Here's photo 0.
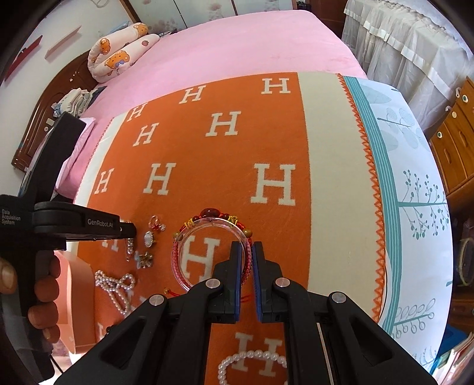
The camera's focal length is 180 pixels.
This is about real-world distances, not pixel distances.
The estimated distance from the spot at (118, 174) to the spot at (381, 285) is 39.5 centimeters.
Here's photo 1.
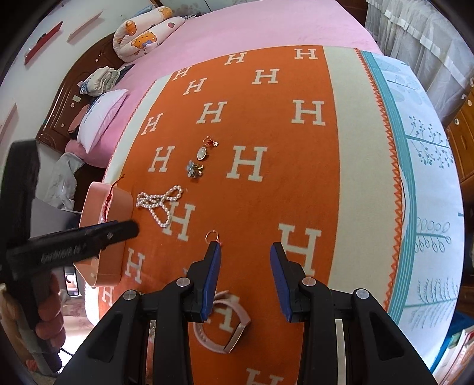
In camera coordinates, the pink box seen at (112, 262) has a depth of 22.6 centimeters.
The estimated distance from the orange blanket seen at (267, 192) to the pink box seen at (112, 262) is 26.2 centimeters.
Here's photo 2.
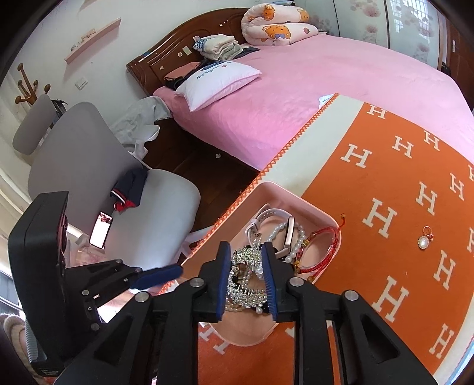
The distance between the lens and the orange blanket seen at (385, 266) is 17.4 centimeters.
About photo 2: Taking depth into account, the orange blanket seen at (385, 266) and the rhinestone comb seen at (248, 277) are 18.6 centimeters apart.
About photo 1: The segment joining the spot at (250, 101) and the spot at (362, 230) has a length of 23.5 centimeters.
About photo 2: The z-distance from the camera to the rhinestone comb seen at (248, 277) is 21.8 centimeters.
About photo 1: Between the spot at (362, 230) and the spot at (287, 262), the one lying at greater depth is the spot at (362, 230).
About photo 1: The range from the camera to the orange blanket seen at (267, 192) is 20.0 centimeters.
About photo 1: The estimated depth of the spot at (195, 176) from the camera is 23.5 centimeters.
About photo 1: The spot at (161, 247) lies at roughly 22.5 centimeters from the camera.
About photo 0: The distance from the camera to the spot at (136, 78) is 75.0 centimeters.
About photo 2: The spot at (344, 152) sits 27.7 centimeters from the camera.
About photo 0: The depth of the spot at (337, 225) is 15.7 centimeters.
